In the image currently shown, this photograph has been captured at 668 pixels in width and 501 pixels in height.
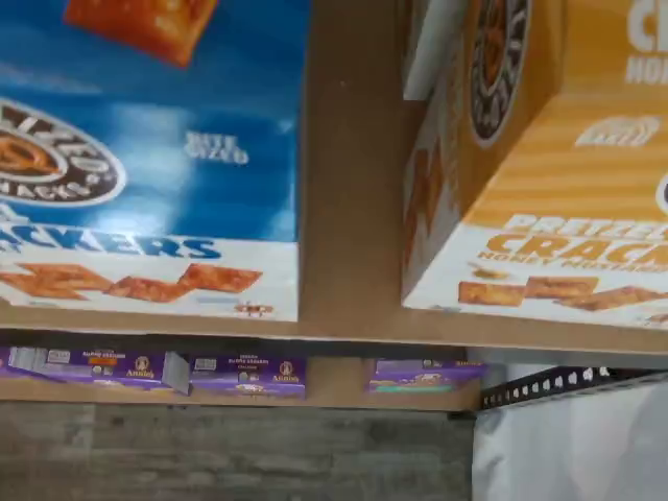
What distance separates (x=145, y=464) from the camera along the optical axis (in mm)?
996

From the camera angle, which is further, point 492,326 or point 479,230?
point 492,326

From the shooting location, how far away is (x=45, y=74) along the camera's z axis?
0.117 metres

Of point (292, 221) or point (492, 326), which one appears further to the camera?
point (492, 326)

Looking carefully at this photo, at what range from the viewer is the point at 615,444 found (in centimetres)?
87.2

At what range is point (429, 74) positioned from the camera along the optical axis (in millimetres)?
332

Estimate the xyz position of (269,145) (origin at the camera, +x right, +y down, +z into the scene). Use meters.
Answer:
(-0.015, -0.024, 0.132)

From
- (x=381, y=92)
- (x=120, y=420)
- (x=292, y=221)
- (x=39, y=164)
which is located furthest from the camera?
(x=120, y=420)

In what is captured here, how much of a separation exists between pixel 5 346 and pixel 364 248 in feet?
0.727

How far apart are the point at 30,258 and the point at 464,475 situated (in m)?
0.914

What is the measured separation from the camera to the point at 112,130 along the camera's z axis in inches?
5.21

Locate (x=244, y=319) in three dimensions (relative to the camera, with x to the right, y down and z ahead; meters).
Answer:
(-0.050, 0.030, 0.320)

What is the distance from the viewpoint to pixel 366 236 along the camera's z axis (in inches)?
13.23

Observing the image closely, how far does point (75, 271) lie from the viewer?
0.240 m

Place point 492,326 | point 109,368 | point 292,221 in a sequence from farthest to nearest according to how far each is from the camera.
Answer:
point 109,368, point 492,326, point 292,221

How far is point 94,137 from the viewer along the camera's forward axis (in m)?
0.137

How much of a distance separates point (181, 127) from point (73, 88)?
0.021 m

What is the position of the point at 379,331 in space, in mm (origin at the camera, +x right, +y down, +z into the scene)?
(19, 36, 323)

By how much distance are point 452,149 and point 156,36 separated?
127 mm

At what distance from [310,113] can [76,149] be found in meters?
0.222

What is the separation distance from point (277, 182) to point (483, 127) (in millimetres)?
66

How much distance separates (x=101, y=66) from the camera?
0.118m

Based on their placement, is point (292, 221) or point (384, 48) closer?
point (292, 221)
